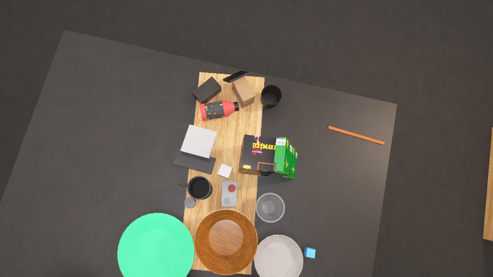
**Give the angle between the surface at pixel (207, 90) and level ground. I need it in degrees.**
0

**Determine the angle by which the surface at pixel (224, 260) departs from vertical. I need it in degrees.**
29

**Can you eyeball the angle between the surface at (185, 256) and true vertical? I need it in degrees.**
68

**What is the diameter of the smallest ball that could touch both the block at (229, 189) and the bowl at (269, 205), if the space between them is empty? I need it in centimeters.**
5

